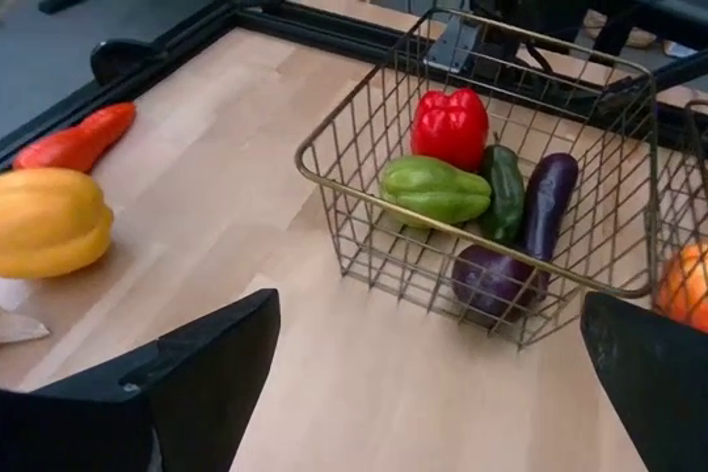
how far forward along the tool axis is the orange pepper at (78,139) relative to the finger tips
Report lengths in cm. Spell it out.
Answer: twenty-nine centimetres
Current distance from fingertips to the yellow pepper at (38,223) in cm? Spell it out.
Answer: thirty centimetres
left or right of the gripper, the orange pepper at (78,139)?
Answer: left
